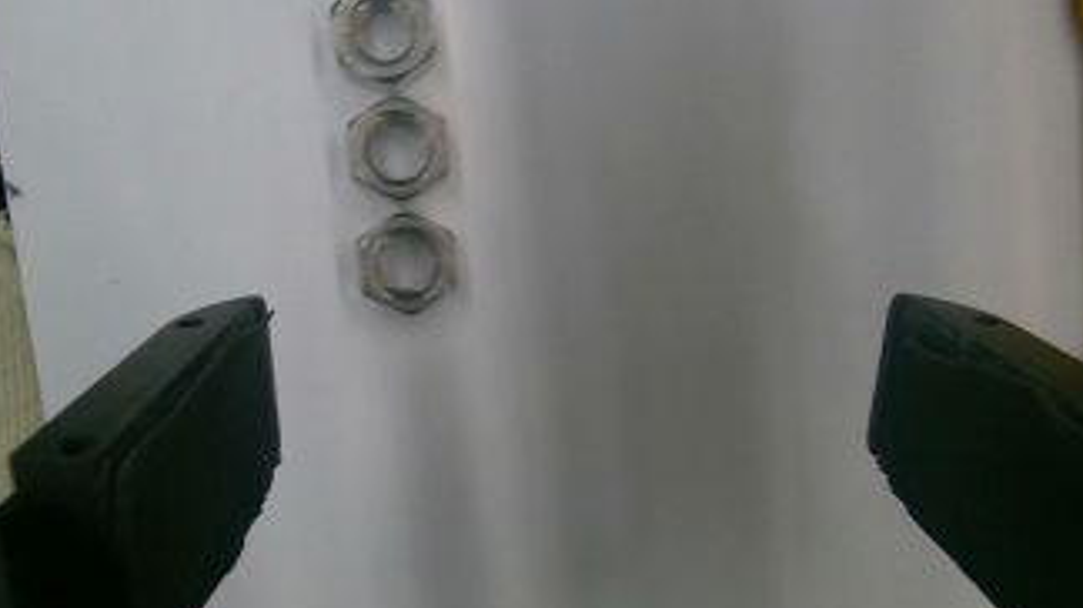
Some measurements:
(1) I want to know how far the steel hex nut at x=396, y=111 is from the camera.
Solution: The camera sees the steel hex nut at x=396, y=111 at a depth of 16.2cm.
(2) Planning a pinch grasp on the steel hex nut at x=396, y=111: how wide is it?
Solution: The physical width of the steel hex nut at x=396, y=111 comes out to 2.2cm.
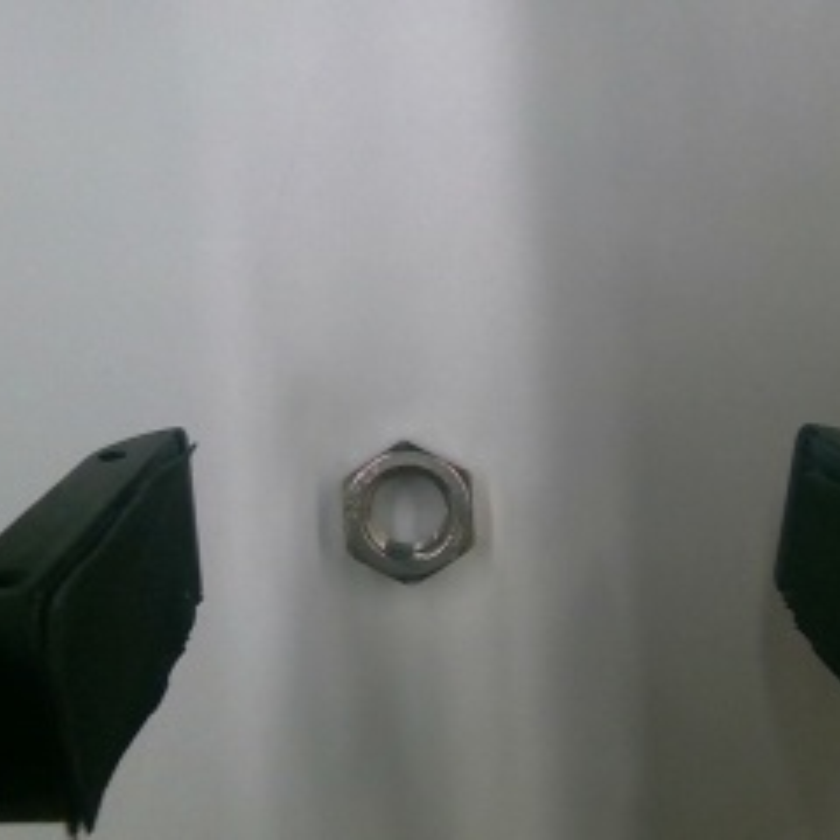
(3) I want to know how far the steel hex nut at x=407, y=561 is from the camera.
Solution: The camera sees the steel hex nut at x=407, y=561 at a depth of 12.9cm.
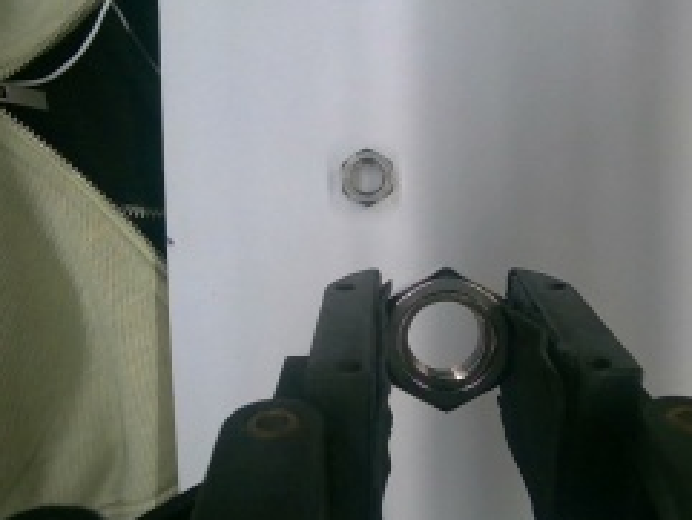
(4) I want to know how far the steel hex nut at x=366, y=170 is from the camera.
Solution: The camera sees the steel hex nut at x=366, y=170 at a depth of 26.2cm.
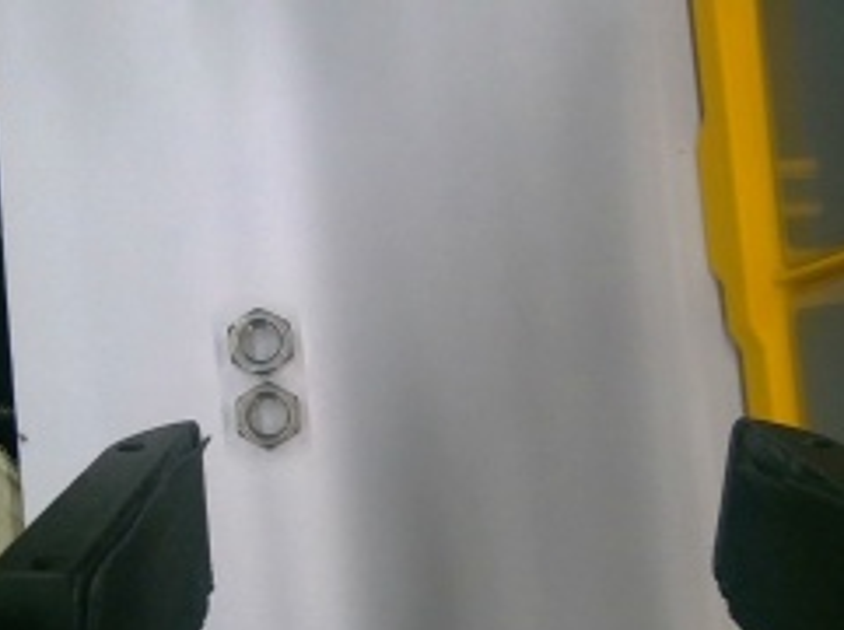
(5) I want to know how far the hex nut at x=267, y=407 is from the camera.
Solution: The camera sees the hex nut at x=267, y=407 at a depth of 26.6cm.
